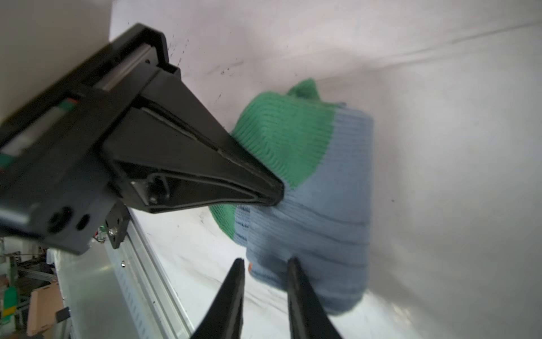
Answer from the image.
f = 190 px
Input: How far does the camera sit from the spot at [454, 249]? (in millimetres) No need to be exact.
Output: 84 mm
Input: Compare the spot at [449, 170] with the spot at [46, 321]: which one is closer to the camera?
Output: The spot at [449, 170]
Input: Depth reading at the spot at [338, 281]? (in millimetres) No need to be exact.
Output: 85 mm
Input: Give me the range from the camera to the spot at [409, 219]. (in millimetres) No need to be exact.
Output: 93 mm
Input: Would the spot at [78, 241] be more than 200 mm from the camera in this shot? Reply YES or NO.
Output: NO
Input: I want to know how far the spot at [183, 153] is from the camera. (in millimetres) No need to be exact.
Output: 80 mm
